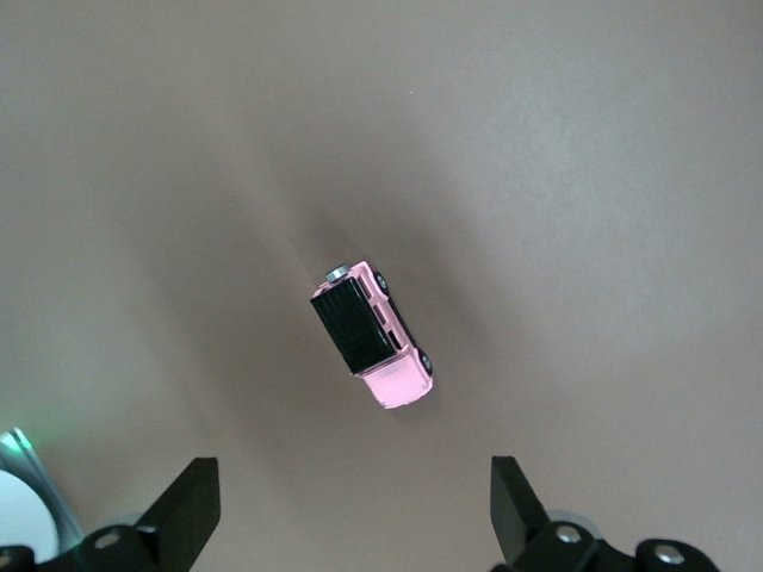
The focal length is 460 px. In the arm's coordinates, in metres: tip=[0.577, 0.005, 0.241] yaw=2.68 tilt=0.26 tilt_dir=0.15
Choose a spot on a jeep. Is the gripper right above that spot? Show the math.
Jeep: at (371, 333)
Spot straight below the gripper: (434, 296)
Gap right in the image ≈ -0.042 m
Gap up in the image ≈ -0.016 m
Image right, in the arm's axes = (cos(yaw), sin(yaw)) = (cos(2.68), sin(2.68)) = (-0.895, 0.445)
Image up, in the arm's axes = (-sin(yaw), cos(yaw)) = (-0.445, -0.895)
Move = gap right × image right + gap up × image up = -0.042 × (-0.895, 0.445) + (-0.016) × (-0.445, -0.895) = (0.045, -0.004) m
New position = tip + move = (0.577, 0.005) + (0.045, -0.004) = (0.622, 0.001) m
Length of the move = √(0.045² + (-0.004)²) = 0.045 m
Lined up (within 0.02 m)? 0.045 ≥ 0.02, so no
